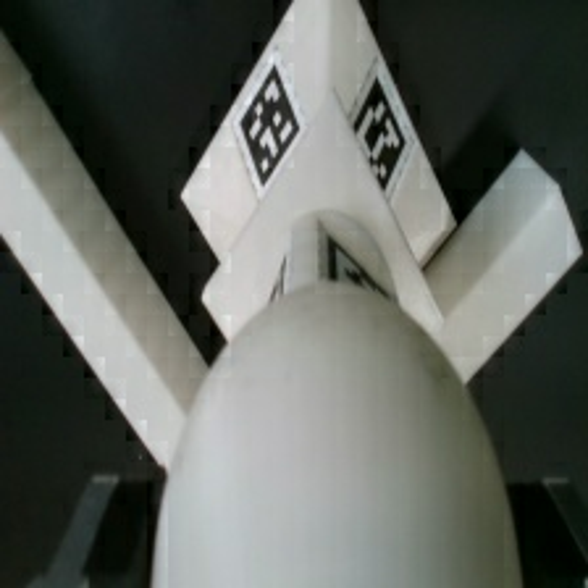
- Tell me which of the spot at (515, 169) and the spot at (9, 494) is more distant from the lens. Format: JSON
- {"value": "spot at (9, 494)"}
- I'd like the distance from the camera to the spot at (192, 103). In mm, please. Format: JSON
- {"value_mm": 179}
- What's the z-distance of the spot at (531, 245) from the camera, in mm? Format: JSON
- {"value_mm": 161}
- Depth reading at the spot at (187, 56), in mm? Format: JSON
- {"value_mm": 175}
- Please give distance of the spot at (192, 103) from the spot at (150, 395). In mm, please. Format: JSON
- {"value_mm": 73}
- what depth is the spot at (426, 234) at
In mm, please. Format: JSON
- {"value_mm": 182}
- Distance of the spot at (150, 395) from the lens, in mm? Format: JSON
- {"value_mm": 179}
